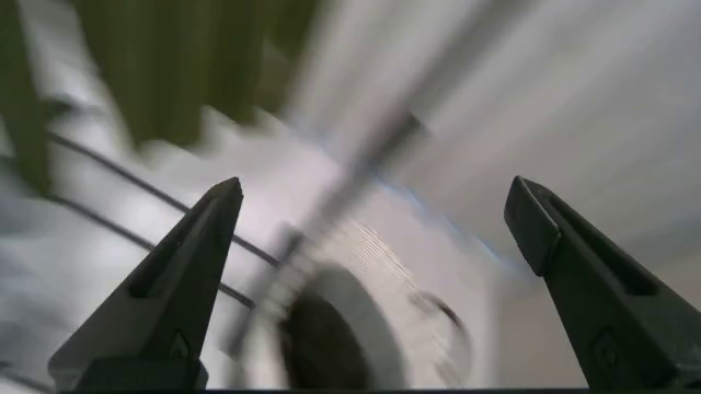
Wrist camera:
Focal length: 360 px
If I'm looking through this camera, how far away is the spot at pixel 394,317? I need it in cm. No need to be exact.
It's about 74 cm away.
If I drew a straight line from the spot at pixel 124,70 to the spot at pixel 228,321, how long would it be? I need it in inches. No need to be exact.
Roughly 26 in in a straight line.
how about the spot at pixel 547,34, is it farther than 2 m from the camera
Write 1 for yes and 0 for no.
0
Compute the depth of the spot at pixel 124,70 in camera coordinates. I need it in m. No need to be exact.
Somewhere near 0.49 m.
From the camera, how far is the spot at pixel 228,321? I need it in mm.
I'd estimate 916 mm.
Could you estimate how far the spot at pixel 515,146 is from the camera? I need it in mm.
Close to 1096 mm.
